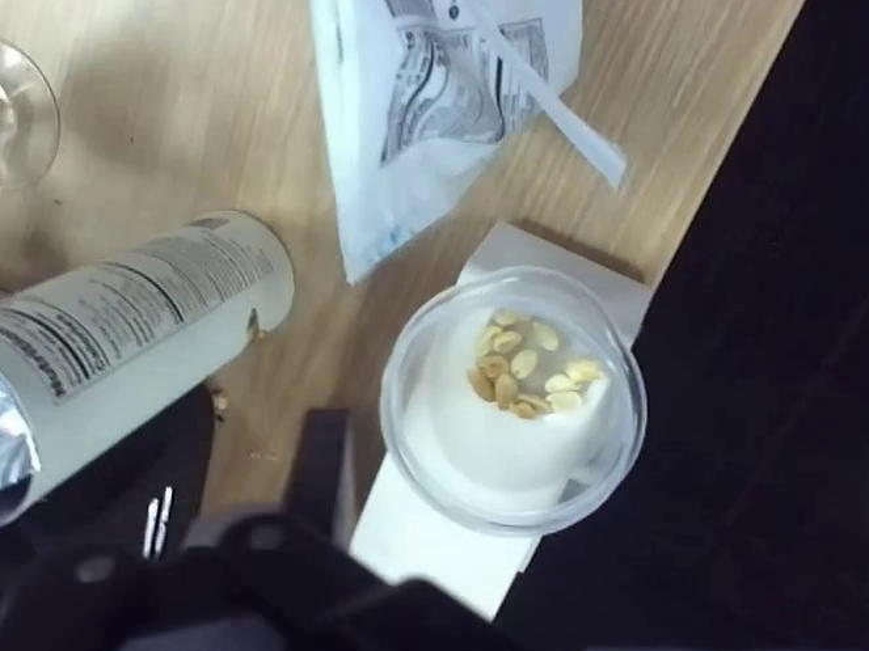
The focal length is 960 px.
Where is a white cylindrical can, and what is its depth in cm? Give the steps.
Pixel: (105, 341)
Edge pixels: (55, 278), (120, 439)
Size in pixels = √((120 − 55)² + (439 − 278)²) = 174 px
Actual size ≈ 6.4 cm
Distance = focal length × actual size ÷ size in pixels = 960 × 6.4 ÷ 174 = 35.3 cm
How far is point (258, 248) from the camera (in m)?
0.46
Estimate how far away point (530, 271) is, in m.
0.40
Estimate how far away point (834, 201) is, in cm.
111.6
